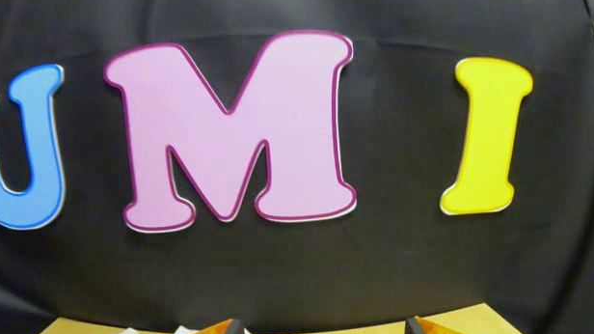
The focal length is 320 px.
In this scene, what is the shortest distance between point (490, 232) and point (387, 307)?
0.268 m

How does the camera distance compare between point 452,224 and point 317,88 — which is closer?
point 317,88

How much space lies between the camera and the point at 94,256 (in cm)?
45.7

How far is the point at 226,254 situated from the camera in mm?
468

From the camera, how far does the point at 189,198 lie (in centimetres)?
42.9

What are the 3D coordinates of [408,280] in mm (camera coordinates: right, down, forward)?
(208, 241, 519)

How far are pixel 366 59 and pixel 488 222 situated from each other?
0.397 m

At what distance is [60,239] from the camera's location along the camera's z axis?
0.439m

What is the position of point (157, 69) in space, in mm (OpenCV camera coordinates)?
(-201, -160, 394)

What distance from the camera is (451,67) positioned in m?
0.426

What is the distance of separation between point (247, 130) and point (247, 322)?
432 millimetres

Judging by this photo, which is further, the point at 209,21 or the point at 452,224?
the point at 452,224

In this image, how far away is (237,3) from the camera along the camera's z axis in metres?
0.393

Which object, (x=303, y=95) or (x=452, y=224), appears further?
(x=452, y=224)

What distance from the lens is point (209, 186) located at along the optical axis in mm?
428

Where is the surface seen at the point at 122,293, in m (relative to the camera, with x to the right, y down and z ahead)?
(-0.357, 0.277, 0.502)

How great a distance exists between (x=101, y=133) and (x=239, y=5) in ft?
0.977

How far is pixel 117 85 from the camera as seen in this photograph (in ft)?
1.287

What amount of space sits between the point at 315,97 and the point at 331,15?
14.5cm

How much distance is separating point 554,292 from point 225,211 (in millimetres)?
781

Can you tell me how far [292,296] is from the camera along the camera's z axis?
516 millimetres
